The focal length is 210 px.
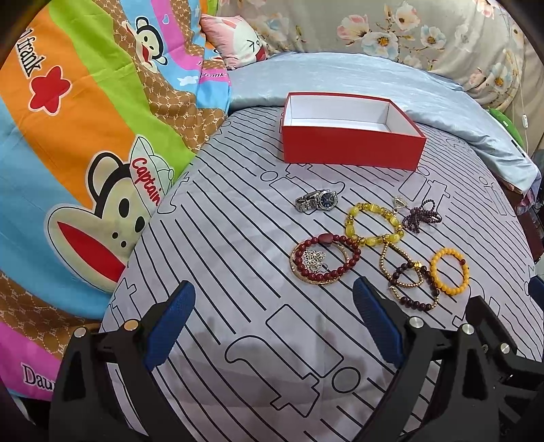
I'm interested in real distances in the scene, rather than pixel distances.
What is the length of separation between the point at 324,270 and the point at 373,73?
0.876 meters

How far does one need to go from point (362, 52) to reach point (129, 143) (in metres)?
1.270

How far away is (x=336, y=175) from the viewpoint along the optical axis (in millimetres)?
294

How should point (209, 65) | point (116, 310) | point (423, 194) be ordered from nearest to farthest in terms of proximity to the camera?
point (116, 310) → point (423, 194) → point (209, 65)

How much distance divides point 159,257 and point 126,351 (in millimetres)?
203

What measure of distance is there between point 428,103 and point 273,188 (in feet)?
2.006

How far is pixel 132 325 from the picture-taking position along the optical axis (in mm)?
64

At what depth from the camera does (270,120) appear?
43.1 cm

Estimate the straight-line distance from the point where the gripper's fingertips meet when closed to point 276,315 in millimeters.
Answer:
75

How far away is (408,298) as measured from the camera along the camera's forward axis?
0.569 ft

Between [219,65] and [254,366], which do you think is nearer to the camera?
[254,366]

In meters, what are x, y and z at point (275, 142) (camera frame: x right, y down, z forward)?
(0.006, -0.145, 0.367)

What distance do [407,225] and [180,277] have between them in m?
0.283

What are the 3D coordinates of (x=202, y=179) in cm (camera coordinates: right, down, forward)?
(-11.1, -6.7, 31.6)

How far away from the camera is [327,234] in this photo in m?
0.224

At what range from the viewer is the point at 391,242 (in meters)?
0.214

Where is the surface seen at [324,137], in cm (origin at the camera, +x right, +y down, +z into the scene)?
(7.6, -11.9, 27.7)

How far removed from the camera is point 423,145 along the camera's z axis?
0.247m

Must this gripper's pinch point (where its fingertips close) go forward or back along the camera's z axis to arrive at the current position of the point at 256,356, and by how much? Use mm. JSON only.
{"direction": "forward", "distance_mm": 28}

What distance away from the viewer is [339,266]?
208 mm

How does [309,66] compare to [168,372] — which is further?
[309,66]

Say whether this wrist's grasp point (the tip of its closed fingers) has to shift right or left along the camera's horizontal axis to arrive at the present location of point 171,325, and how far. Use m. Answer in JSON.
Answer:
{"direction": "left", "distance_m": 0.047}

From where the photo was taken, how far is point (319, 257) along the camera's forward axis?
8.52 inches

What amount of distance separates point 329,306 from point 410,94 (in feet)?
2.335

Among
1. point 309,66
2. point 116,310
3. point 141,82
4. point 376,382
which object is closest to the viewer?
point 376,382

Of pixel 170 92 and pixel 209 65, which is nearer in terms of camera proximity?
pixel 170 92

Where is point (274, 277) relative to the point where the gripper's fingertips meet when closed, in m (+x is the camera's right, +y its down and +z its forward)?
(0.002, 0.023, 0.078)
